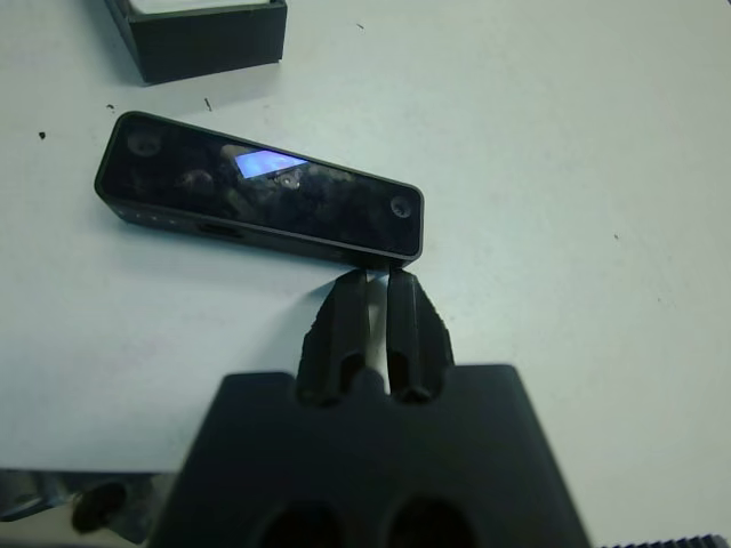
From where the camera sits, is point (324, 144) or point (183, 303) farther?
point (324, 144)

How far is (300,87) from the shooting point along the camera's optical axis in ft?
0.42

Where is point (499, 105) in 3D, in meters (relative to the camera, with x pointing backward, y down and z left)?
(-0.164, -0.091, -0.059)

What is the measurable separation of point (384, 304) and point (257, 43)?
9.8 centimetres

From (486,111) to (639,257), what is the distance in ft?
0.35

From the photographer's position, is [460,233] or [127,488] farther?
[460,233]

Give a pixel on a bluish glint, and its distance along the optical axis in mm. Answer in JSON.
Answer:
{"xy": [265, 163], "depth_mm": 99}

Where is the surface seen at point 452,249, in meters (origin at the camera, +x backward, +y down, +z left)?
(-0.134, -0.017, -0.030)

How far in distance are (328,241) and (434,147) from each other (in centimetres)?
7.5

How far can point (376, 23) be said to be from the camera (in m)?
0.15

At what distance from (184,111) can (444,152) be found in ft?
0.32

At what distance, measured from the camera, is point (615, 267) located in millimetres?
164

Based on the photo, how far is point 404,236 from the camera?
106mm

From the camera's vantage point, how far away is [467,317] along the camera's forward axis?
12.9 centimetres

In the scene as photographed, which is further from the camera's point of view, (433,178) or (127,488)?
(433,178)

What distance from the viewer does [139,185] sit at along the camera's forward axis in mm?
86

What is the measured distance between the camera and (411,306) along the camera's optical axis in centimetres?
9.1

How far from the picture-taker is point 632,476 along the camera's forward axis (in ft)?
0.45
